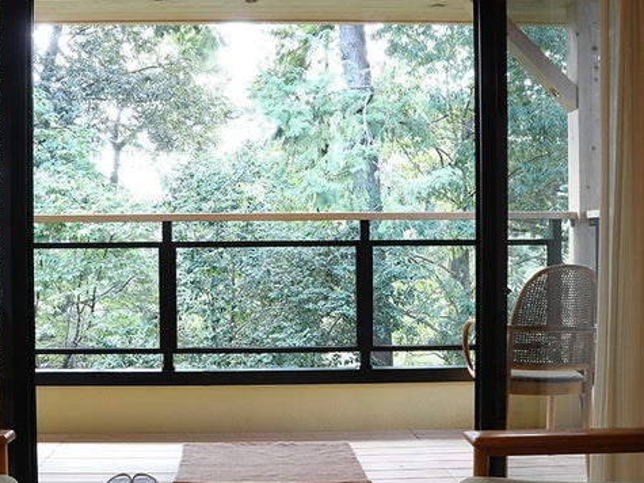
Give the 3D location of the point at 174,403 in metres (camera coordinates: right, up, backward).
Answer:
(-0.85, -0.93, -4.61)

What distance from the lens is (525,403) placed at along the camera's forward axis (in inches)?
125

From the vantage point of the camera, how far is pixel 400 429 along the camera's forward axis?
471 centimetres

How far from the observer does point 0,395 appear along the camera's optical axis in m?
2.91

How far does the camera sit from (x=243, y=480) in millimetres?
2177

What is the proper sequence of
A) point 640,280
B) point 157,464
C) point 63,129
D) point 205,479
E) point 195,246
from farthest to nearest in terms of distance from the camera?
point 63,129
point 195,246
point 157,464
point 640,280
point 205,479

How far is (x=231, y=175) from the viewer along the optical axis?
277 inches

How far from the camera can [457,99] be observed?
718cm

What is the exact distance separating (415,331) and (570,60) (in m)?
2.34

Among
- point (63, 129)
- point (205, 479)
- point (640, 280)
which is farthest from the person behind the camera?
point (63, 129)

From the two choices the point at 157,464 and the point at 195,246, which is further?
the point at 195,246

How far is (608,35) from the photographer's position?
2.94 meters

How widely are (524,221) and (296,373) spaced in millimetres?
2024

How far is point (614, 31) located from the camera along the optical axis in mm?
2941

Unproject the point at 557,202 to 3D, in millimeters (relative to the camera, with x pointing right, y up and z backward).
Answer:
(872, 143, -3113)

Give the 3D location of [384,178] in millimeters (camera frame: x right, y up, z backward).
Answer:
(539, 555, -7250)

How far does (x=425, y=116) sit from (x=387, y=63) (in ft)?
1.88

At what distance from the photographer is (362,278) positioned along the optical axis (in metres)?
4.91

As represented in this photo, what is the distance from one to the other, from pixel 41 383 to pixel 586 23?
11.0 feet

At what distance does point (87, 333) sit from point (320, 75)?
10.2 feet

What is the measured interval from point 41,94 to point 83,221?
3005mm

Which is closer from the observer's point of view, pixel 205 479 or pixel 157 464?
pixel 205 479

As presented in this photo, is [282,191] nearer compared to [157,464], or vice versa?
[157,464]
